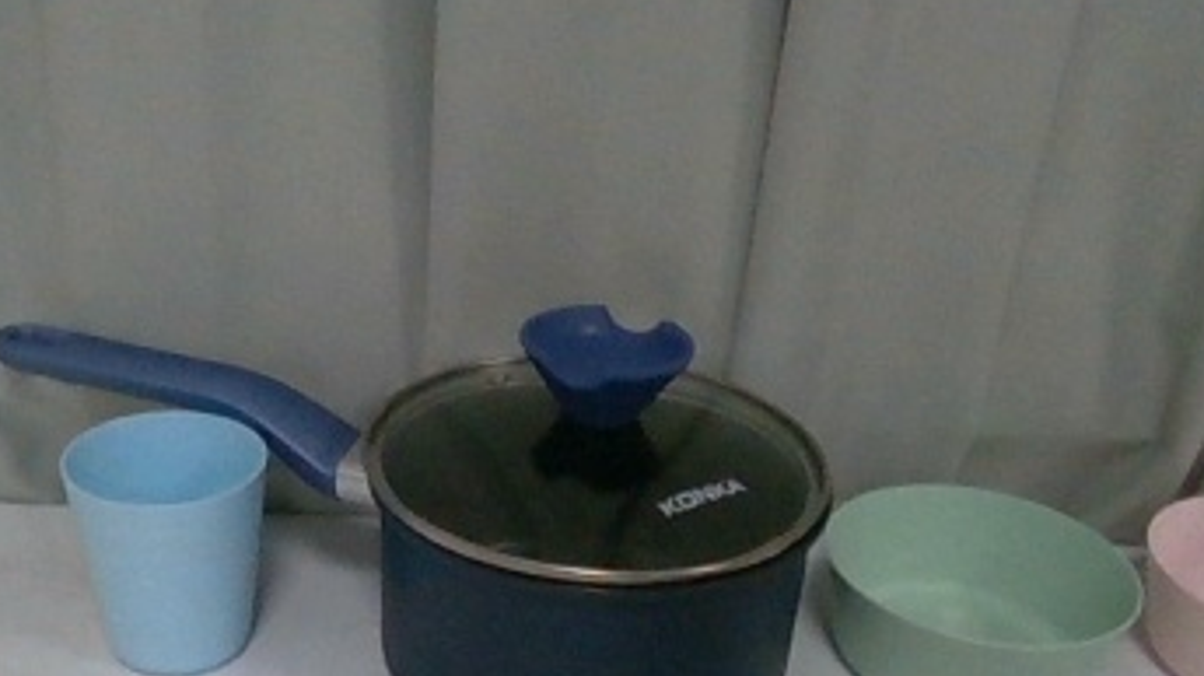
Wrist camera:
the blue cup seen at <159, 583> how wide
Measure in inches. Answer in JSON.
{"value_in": 2.5}
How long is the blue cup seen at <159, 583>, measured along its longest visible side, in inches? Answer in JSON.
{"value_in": 4.1}
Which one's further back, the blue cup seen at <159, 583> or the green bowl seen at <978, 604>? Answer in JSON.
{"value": "green bowl"}
